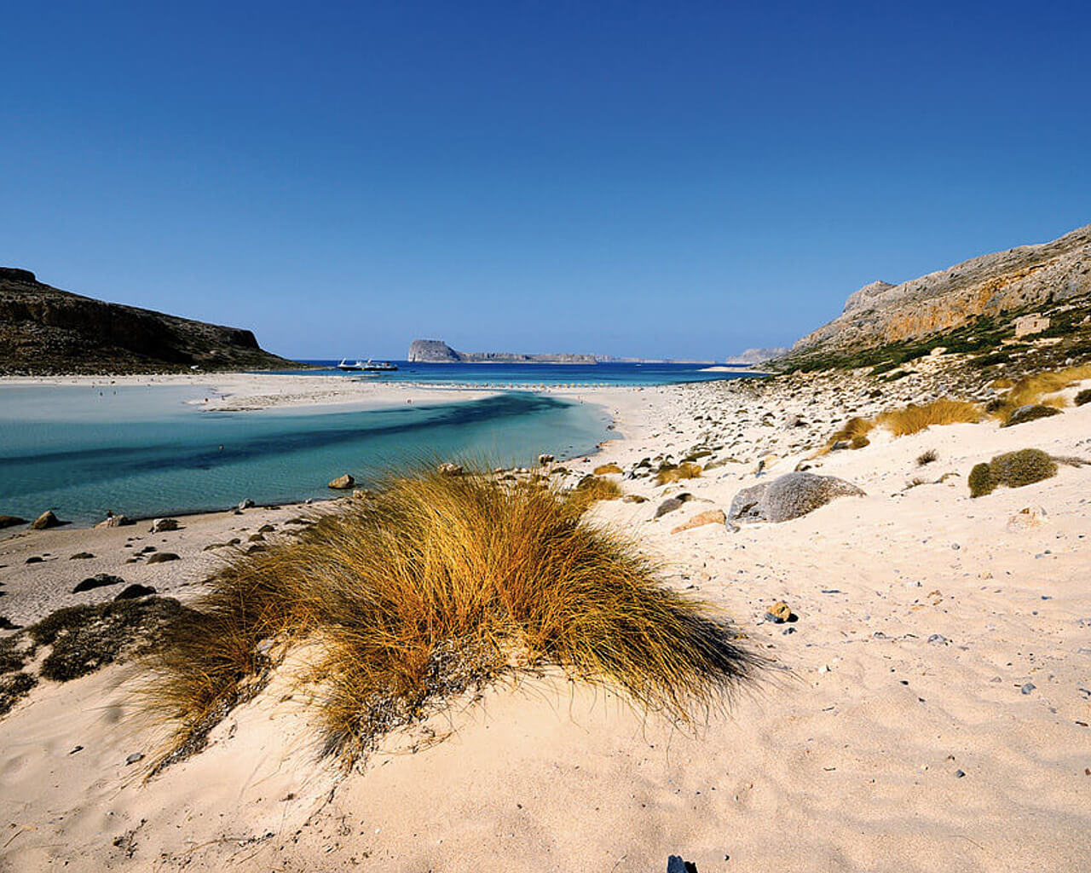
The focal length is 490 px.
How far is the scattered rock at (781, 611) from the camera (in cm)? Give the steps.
Opposite edges: (764, 615), (797, 615)
Physical size ≈ 23.3 cm
Size in the image = 797 - 764 = 33 px
Depth = focal length × physical size / size in the image = 490 × 23.3 / 33 = 346.0 cm
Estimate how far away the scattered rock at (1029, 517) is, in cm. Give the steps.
Opposite edges: (1007, 523), (1047, 515)
Physical size ≈ 35.9 cm
Size in the image = √((1047 - 1007)² + (523 - 515)²) = 41 px
Depth = focal length × physical size / size in the image = 490 × 35.9 / 41 = 429.0 cm
